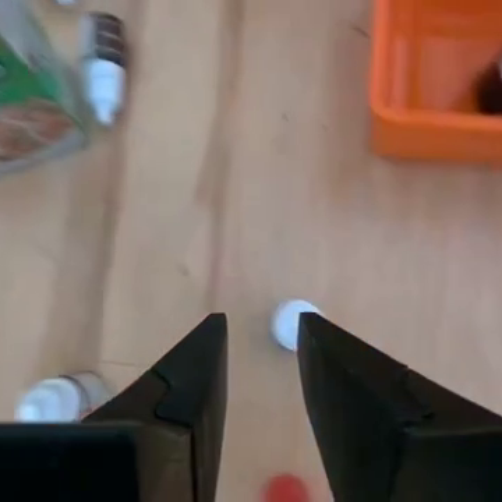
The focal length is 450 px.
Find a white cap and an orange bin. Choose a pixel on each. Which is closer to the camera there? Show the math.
White cap: pixel (285, 321), depth ≈ 15.8 cm
Orange bin: pixel (439, 36), depth ≈ 20.3 cm
Compare the depths: 15.8 < 20.3
Closer: white cap
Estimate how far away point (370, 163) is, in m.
0.197
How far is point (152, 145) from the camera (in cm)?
20.7
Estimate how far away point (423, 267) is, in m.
0.188
